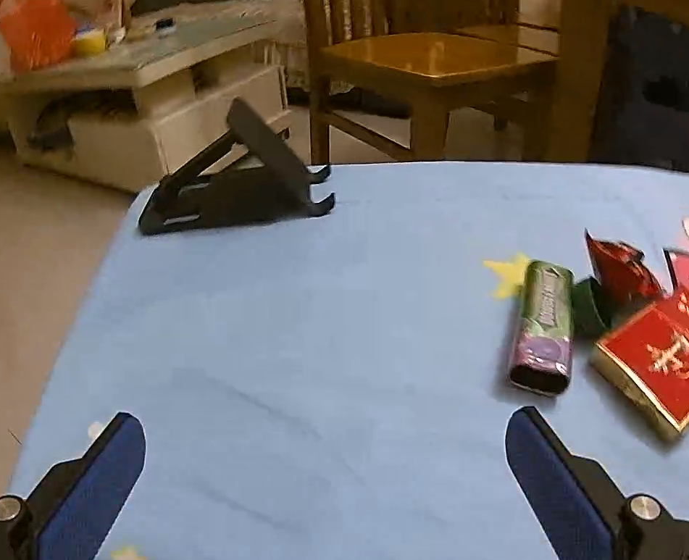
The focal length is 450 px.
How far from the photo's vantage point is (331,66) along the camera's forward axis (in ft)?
2.91

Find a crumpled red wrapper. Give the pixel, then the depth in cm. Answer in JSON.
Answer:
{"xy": [620, 265], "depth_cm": 20.6}

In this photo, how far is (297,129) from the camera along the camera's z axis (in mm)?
1564

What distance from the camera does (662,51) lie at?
1001 millimetres

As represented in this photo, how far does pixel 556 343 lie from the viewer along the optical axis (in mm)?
195

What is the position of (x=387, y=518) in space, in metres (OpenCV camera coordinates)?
(0.018, 0.092, 0.155)

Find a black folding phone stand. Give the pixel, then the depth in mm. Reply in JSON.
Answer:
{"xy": [232, 190], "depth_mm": 320}

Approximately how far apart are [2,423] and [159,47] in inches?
41.36

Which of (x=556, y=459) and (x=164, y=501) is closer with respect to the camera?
(x=556, y=459)

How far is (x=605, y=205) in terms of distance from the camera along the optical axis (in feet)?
1.02

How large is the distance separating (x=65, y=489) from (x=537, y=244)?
289mm

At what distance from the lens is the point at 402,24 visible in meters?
1.05

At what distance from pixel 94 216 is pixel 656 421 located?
4.740ft

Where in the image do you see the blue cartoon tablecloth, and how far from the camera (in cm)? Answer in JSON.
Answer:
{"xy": [320, 341], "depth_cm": 22.5}

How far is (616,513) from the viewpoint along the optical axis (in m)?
0.06

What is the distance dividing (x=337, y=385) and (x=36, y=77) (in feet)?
5.33

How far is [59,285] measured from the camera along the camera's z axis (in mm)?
996

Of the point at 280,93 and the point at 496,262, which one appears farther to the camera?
the point at 280,93

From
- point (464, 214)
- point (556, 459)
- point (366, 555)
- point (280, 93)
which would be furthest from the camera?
point (280, 93)

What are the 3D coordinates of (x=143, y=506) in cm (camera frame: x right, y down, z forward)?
(-8.4, 9.6, 15.6)
